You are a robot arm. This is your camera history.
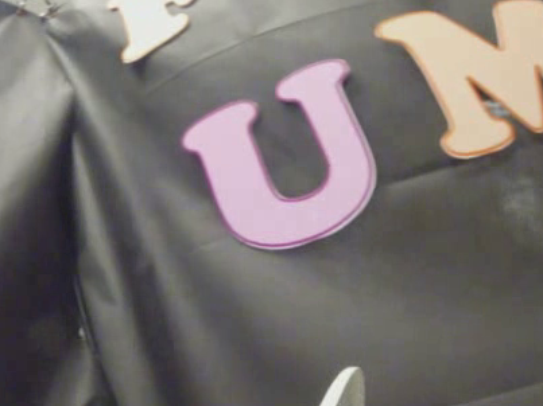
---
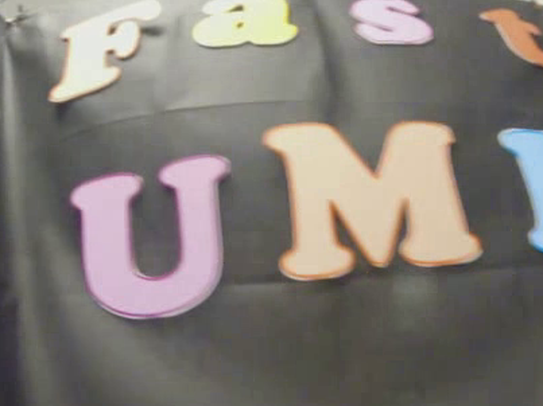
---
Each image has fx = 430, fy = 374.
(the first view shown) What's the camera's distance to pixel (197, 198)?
67.5 cm
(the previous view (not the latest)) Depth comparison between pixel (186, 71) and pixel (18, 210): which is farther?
Pixel (186, 71)
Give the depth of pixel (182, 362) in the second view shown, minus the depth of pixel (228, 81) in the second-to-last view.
-16.1 cm
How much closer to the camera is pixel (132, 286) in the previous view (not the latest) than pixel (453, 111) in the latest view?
14.1 cm
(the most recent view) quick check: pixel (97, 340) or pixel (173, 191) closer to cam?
Pixel (97, 340)
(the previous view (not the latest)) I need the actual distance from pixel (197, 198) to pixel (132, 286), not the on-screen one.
18.9 cm
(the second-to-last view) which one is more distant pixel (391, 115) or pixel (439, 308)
Pixel (391, 115)
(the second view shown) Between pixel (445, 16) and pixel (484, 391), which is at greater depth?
Pixel (445, 16)
